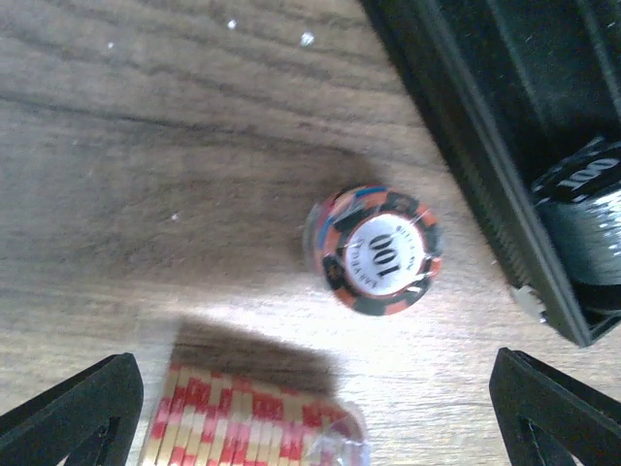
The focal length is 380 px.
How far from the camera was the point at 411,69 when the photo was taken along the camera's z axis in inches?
4.85

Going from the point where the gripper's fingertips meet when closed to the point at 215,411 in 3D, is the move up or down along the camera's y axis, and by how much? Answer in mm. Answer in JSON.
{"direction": "down", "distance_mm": 19}

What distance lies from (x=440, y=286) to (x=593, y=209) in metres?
0.06

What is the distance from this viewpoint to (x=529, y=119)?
138 millimetres

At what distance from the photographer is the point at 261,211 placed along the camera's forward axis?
0.13m

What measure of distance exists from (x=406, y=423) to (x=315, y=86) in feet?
0.46

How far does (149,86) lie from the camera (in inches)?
4.62

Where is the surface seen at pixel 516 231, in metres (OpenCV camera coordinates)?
(0.067, -0.002, 0.125)

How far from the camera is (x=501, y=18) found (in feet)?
0.42

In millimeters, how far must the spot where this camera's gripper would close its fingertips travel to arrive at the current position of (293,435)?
37

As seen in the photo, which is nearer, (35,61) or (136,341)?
(35,61)

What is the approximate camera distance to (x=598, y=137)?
0.13 metres

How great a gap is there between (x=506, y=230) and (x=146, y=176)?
4.82 inches

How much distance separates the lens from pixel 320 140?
13.1 centimetres

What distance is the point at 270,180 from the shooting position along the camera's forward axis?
0.13 m

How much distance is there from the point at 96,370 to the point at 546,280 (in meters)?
0.13

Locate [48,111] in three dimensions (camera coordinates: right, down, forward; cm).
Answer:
(-8.0, -3.8, 11.3)

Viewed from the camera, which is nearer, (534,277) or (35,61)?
(35,61)

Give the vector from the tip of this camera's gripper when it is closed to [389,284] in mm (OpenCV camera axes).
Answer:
(23, -19, 26)

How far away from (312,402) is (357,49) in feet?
0.40

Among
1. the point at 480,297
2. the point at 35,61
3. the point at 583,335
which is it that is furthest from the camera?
the point at 480,297

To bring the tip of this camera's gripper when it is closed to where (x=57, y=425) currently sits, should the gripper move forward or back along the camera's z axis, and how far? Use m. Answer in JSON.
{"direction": "back", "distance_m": 0.029}

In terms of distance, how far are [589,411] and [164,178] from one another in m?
0.12

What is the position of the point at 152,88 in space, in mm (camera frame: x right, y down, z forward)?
(-50, -46, 118)

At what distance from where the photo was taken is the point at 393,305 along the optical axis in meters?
0.12

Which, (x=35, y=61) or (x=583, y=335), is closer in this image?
(x=35, y=61)

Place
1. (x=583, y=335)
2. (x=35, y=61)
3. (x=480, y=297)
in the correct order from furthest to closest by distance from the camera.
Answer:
1. (x=480, y=297)
2. (x=583, y=335)
3. (x=35, y=61)
